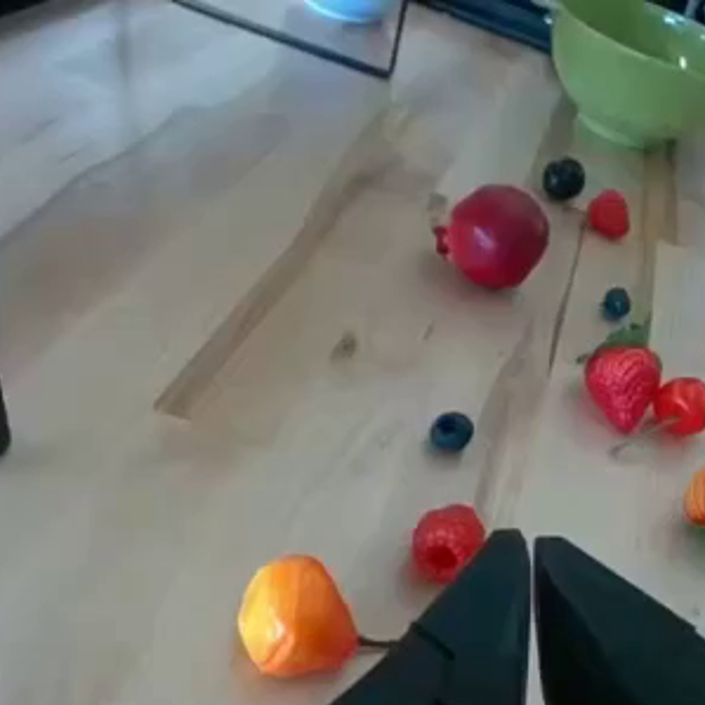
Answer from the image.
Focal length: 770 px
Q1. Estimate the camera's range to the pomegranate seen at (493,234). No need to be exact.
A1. 36cm

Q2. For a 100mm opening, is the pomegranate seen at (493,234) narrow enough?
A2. yes

